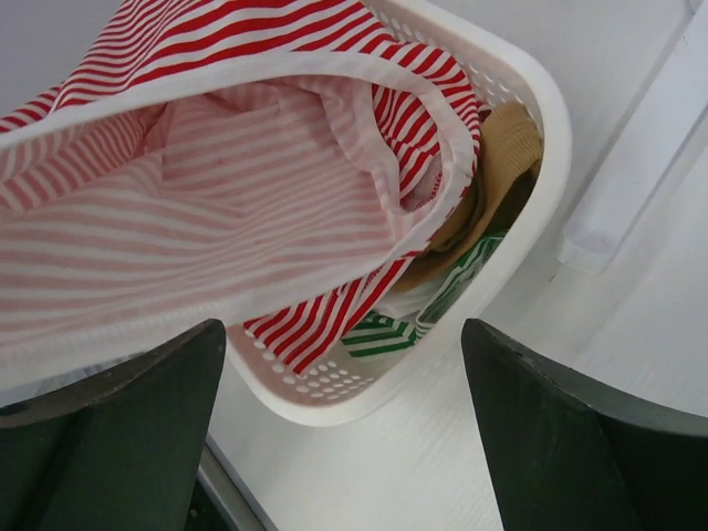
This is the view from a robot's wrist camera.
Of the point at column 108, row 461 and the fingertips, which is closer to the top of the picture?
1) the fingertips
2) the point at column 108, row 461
1) the fingertips
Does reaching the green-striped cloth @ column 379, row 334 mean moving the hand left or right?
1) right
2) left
1) right
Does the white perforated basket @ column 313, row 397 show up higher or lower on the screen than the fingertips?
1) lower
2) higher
1) lower
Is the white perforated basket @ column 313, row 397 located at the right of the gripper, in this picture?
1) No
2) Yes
1) No
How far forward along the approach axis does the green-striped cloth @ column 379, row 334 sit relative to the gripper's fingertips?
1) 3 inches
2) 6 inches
1) 3 inches
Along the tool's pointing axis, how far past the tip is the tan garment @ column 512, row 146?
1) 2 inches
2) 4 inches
2) 4 inches
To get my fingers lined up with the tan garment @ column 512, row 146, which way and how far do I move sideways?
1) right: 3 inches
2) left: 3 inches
1) right: 3 inches
